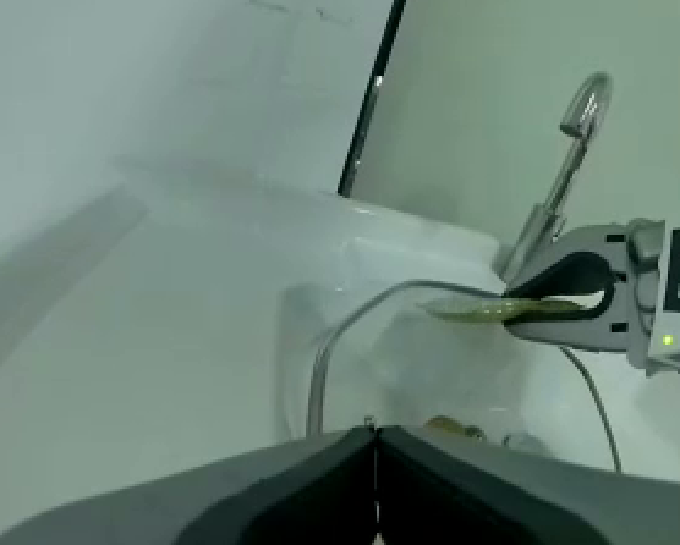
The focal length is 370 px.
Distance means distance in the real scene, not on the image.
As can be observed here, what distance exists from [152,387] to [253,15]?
0.370m

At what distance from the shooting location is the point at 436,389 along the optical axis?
1.291 ft

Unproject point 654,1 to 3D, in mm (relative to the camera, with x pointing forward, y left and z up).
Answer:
(441, -575, 498)

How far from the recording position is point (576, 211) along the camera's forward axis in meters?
0.606

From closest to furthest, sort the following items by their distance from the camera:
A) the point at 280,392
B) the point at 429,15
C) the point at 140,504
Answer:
the point at 140,504
the point at 280,392
the point at 429,15

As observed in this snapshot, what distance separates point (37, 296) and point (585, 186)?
2.529 feet

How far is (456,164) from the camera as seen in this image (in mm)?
564

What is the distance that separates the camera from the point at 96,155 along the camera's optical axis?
0.391m

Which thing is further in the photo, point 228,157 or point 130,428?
point 228,157

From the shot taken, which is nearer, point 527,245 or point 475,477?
point 475,477

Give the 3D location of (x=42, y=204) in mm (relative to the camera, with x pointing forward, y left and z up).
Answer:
(408, 386, 83)

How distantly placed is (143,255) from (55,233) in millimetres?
79

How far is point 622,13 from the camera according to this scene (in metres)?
0.456

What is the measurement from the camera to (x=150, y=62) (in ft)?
1.158

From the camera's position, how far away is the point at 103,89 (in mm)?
360

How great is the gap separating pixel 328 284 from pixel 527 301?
0.178 m

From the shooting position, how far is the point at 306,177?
0.422 m

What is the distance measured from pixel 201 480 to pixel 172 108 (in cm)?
40.9

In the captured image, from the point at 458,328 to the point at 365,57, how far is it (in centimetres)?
31.5

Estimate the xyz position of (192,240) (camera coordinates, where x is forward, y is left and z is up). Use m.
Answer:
(0.359, 0.149, 0.031)

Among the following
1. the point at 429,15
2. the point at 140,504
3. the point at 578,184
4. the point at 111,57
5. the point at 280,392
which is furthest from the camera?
the point at 578,184

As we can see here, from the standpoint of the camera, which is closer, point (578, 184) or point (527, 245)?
point (527, 245)

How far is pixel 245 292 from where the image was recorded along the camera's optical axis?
0.302m
